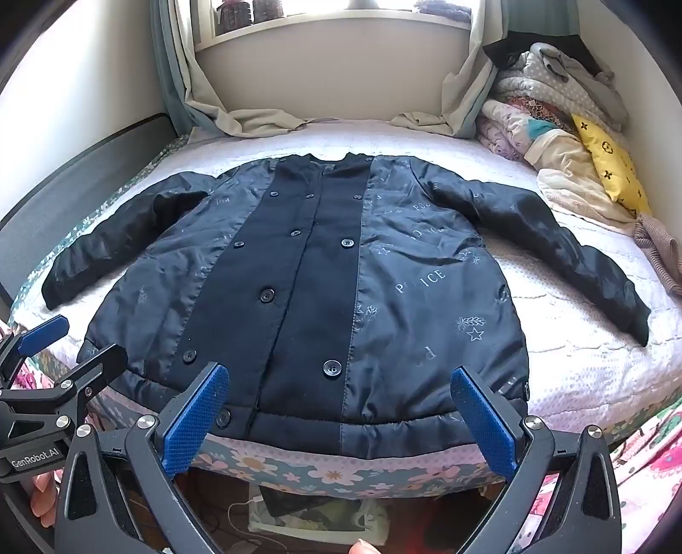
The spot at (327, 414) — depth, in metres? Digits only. 0.171
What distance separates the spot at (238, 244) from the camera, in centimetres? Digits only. 32.4
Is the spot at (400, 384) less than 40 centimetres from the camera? Yep
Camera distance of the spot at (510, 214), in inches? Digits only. 10.9
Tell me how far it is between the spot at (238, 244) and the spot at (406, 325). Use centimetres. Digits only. 23.5
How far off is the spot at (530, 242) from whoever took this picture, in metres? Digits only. 0.268
